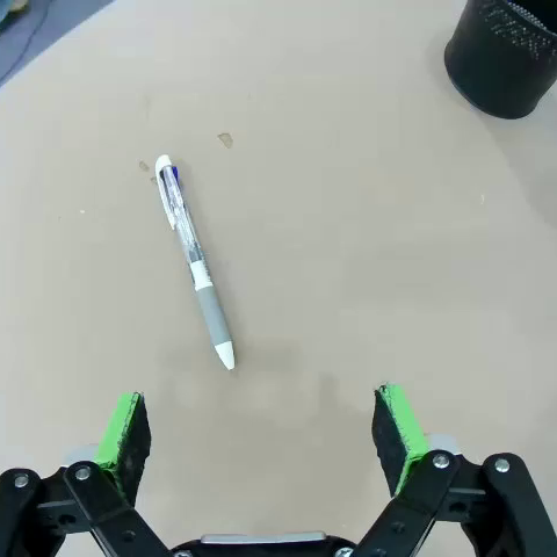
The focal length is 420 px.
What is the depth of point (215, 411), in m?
0.25
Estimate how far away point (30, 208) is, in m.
0.28
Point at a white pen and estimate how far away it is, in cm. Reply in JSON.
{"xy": [193, 261], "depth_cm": 25.4}
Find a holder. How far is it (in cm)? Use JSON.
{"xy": [516, 52], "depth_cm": 17.4}
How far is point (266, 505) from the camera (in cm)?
23.7
